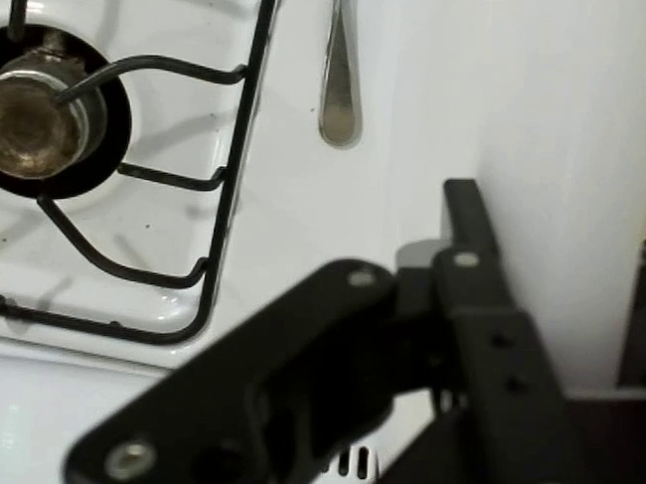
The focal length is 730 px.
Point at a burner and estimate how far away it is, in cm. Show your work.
Location: (44, 148)
Opposite edges: (38, 27), (38, 195)
Span in pixels = 195 - 27 = 168 px
Real span: about 9.7 cm
Distance = focal length * real span / span in pixels = 730 * 9.7 / 168 = 42.1 cm
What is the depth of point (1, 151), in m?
0.400
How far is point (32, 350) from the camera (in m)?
0.428
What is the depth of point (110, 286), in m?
0.432
